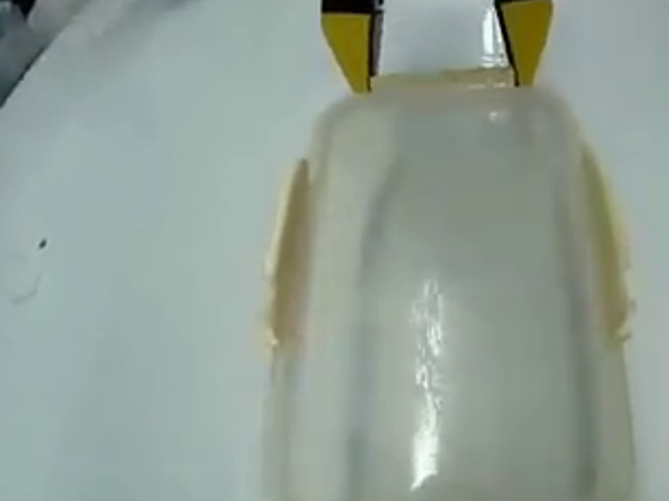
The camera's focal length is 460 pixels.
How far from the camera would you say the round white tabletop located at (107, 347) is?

That's 11.3 in.

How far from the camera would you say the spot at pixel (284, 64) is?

That's 14.9 in.

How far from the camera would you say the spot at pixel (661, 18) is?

That's 11.1 in.

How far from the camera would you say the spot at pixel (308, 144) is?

That's 12.0 in.

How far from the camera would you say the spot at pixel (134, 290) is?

That's 11.8 in.

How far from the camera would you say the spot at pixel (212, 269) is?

That's 11.0 in.

